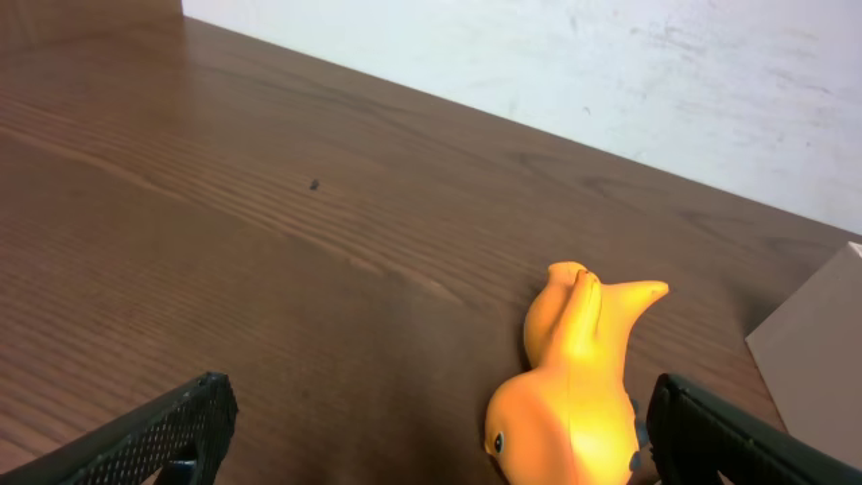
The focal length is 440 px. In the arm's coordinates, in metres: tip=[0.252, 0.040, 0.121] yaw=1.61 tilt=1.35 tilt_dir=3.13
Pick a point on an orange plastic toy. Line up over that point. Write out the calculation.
Orange plastic toy: at (560, 437)
Going straight down, the gripper lands: below the image
Gap right in the image ≈ 0.074 m
Gap up in the image ≈ 0.039 m
Image right, in the arm's axes = (cos(yaw), sin(yaw)) = (cos(1.61), sin(1.61)) = (-0.039, 0.999)
Image up, in the arm's axes = (-sin(yaw), cos(yaw)) = (-0.999, -0.039)
Move = gap right * image right + gap up * image up = 0.074 * (-0.039, 0.999) + 0.039 * (-0.999, -0.039) = (-0.042, 0.072) m
Target = tip + move = (0.252, 0.040) + (-0.042, 0.072) = (0.210, 0.112) m
Distance to move = sqrt((-0.042)^2 + 0.072^2) = 0.083 m
Already lined up (within 0.02 m)? 0.083 >= 0.02, so no
